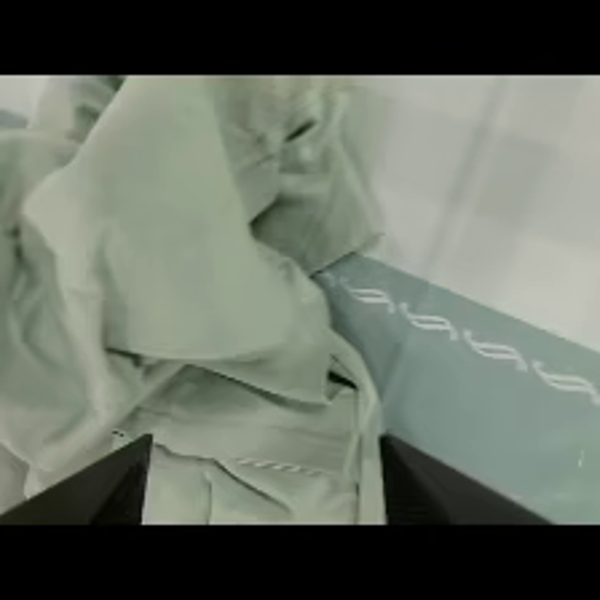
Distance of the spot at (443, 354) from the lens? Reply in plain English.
The spot at (443, 354) is at a depth of 31.8 cm.
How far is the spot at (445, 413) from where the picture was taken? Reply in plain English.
Along the camera's viewing axis, the spot at (445, 413) is 32.1 cm out.
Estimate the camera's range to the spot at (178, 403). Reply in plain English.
The camera sees the spot at (178, 403) at a depth of 35.7 cm.
